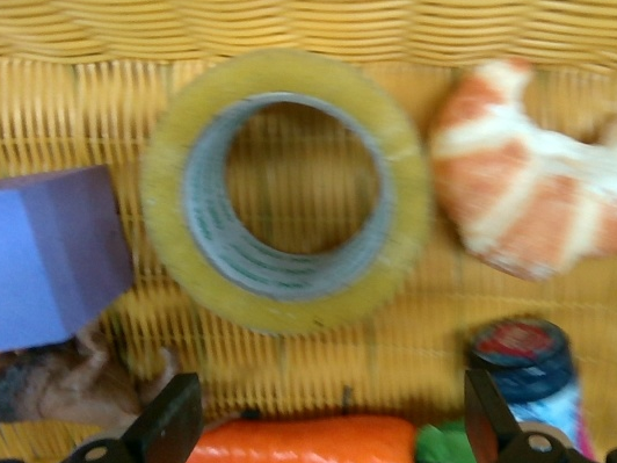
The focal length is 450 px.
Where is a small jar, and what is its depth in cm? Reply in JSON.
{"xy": [524, 352], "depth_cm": 20.6}
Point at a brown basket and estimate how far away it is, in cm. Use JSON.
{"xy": [96, 41], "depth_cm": 19.4}
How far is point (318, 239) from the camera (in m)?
0.222
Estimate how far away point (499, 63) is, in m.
0.188
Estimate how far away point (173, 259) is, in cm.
17.9
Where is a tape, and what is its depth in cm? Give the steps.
Pixel: (259, 287)
Edge pixels: (165, 117), (409, 266)
Size in pixels = √((409 - 165)² + (266 - 117)²) = 286 px
Actual size ≈ 11.1 cm
Depth = focal length × actual size / size in pixels = 450 × 11.1 / 286 = 17.5 cm
